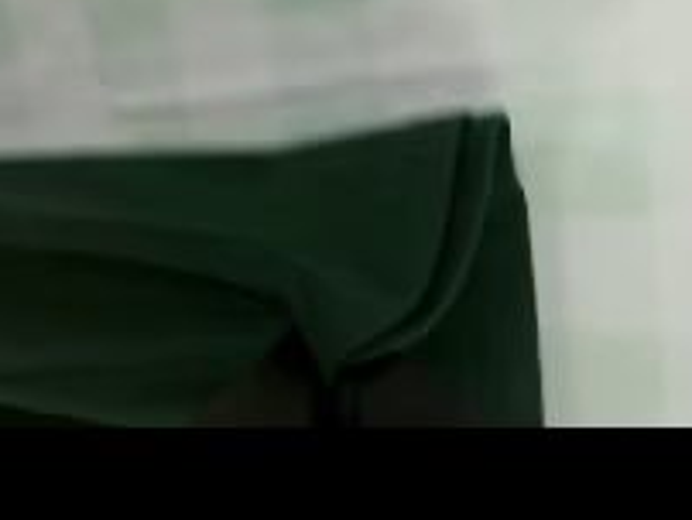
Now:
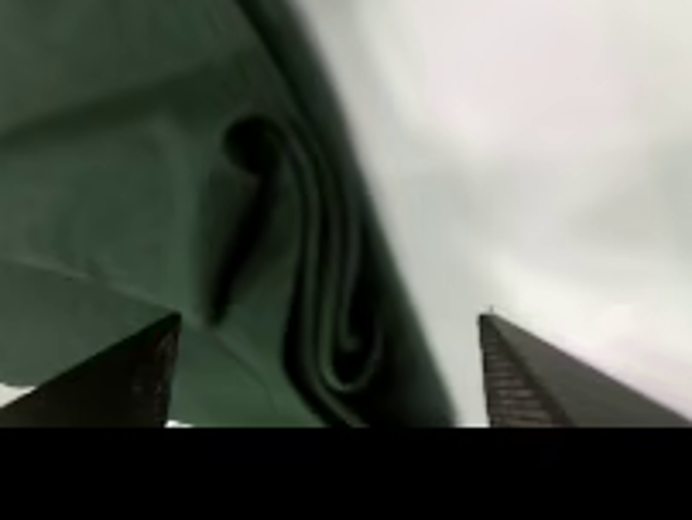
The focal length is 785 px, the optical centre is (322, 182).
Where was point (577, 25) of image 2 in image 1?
out of view
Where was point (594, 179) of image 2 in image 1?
out of view
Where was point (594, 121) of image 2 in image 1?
out of view
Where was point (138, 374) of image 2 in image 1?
on the gripper
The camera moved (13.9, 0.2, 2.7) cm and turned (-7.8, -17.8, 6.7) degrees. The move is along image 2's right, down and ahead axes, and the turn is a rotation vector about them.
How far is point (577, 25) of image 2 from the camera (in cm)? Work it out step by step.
Same point in image 1: out of view, so can't triangulate
Estimated depth ≈ 15.7 cm
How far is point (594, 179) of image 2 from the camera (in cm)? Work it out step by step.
Same point in image 1: out of view, so can't triangulate
Estimated depth ≈ 16.9 cm
